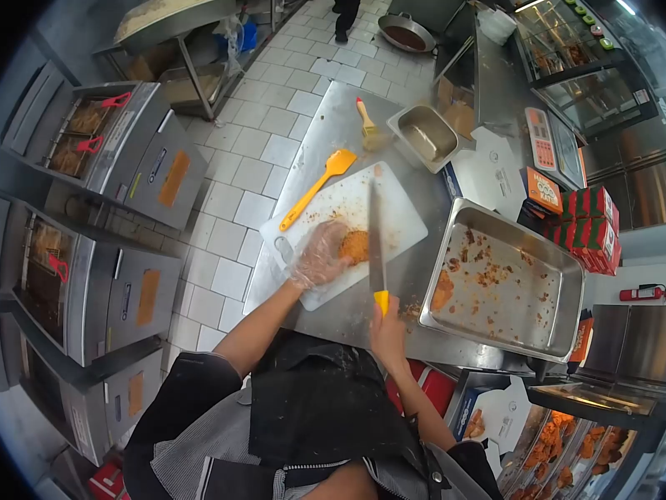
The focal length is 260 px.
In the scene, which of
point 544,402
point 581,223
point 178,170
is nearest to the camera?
point 544,402

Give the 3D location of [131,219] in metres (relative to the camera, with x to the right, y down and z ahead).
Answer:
(-1.203, -0.189, 1.174)

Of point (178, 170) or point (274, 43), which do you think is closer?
point (178, 170)

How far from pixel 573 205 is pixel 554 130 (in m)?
0.350

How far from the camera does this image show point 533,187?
57.0 centimetres

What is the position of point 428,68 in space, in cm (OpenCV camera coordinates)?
(72.2, -144.3, 154.4)

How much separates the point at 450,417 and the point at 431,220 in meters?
0.598

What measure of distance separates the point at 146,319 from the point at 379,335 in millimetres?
932

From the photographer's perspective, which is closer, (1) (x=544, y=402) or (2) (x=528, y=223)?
(1) (x=544, y=402)

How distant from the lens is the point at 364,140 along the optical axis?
0.633m

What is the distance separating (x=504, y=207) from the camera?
57.7cm

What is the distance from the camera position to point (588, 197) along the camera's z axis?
0.485 metres

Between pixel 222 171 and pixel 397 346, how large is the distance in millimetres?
1301

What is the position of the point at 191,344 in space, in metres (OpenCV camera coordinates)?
(-0.783, 0.503, 1.181)

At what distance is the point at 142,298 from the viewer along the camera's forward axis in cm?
78.6

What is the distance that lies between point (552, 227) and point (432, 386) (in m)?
0.763

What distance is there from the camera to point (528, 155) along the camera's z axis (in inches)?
27.60

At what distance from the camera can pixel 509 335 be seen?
22.61 inches

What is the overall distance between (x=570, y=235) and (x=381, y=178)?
2.037 ft

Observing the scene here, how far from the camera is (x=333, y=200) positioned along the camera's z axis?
60.3 cm

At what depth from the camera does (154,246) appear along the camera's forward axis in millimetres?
1198

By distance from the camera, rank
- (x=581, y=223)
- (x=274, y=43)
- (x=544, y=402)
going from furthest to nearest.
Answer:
(x=274, y=43) > (x=581, y=223) > (x=544, y=402)

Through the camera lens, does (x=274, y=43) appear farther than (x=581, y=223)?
Yes
